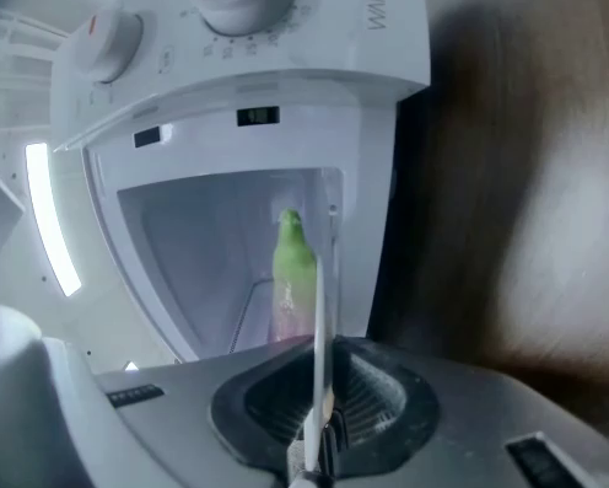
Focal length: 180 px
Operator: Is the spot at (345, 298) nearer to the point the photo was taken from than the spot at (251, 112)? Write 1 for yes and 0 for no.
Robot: 0
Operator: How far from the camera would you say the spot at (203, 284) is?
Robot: 250 millimetres
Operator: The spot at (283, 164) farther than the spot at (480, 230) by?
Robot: 44 millimetres
